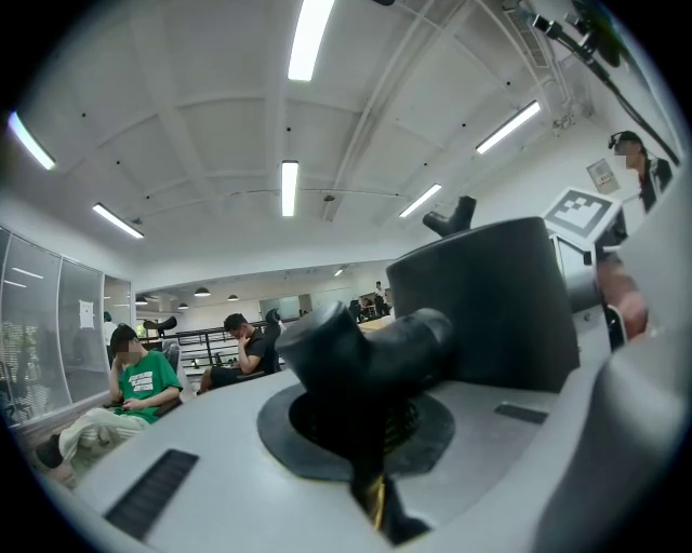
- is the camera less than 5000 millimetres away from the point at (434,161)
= Yes
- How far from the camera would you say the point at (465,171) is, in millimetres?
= 2774
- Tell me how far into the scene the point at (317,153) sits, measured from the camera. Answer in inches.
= 96.7
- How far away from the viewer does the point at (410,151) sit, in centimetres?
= 248.3
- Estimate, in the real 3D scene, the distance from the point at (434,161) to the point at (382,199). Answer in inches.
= 60.0
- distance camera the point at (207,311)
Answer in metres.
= 4.925
